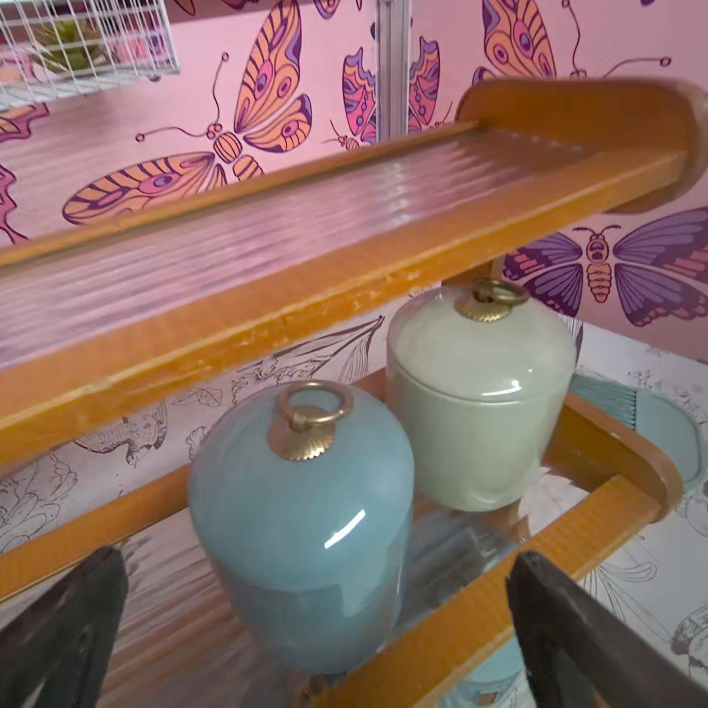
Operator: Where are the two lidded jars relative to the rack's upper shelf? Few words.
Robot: below it, on the lower shelf
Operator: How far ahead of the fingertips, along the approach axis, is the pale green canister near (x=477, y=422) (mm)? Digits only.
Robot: 63
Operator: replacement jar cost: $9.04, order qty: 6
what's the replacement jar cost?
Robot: The replacement jar cost is $9.04.
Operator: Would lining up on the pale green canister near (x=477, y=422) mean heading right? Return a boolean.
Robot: true
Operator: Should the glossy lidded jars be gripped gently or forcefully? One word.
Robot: Gently
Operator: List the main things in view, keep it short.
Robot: two lidded jars, wooden rack, butterfly wallpaper, white wire basket, comb
